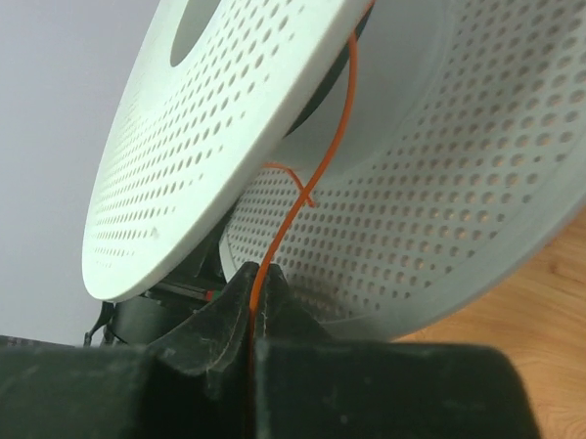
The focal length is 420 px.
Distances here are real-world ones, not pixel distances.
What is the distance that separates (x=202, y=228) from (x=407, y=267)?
0.06 m

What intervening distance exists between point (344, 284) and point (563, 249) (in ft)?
0.84

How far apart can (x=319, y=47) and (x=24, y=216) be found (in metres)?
0.52

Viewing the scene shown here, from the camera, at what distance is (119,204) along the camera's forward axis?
0.13 meters

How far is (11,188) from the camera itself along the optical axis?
461 millimetres

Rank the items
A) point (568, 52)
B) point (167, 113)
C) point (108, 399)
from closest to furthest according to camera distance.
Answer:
point (108, 399)
point (568, 52)
point (167, 113)

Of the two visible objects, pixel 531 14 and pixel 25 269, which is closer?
pixel 531 14

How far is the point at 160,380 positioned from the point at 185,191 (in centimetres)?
5.0

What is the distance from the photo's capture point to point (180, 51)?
14.7cm

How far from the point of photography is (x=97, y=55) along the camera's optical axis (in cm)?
46.4

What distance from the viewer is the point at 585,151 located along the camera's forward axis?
86mm

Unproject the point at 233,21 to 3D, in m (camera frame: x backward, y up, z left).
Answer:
(-0.096, 0.046, 0.014)

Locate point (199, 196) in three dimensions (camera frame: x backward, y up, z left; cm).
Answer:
(-8.0, 0.4, 1.8)

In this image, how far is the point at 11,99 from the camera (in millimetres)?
438

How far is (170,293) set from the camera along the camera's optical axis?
21.3 centimetres

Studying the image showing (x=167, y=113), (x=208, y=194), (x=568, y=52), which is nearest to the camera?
(x=208, y=194)

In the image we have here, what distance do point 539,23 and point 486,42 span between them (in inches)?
0.51

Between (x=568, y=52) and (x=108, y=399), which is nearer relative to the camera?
(x=108, y=399)

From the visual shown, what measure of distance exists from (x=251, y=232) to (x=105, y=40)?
40.5 cm

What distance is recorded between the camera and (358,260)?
0.12 meters

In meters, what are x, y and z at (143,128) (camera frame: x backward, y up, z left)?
(-0.144, 0.032, 0.052)

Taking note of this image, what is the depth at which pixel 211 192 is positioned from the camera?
0.08 meters

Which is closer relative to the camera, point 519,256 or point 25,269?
point 519,256
